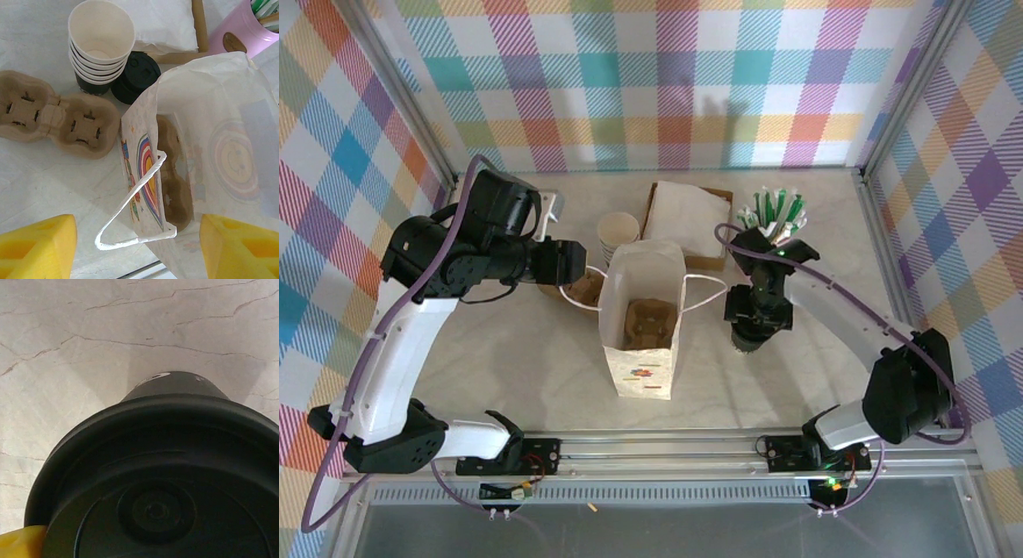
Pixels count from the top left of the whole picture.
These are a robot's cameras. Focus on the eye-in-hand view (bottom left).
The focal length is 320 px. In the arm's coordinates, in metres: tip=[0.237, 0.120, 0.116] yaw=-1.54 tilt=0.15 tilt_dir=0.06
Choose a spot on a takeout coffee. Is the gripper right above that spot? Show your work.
Takeout coffee: at (175, 503)
Spot straight below the gripper: (176, 541)
Offset right in the image ~ 0.000 m
Offset up in the image ~ 0.020 m
Image right, in the arm's axes = (cos(yaw), sin(yaw)) = (cos(-1.54), sin(-1.54)) = (0.031, -1.000)
Image up, in the arm's axes = (-sin(yaw), cos(yaw)) = (1.000, 0.031)
Move = offset right * image right + offset up * image up = 0.000 * (0.031, -1.000) + 0.020 * (1.000, 0.031) = (0.020, 0.001) m
New position = tip + move = (0.237, 0.120) + (0.020, 0.001) = (0.257, 0.121) m
Distance to move = sqrt(0.020**2 + 0.001**2) = 0.02002 m
Lined up (within 0.02 m)? 0.02002 >= 0.02, so no
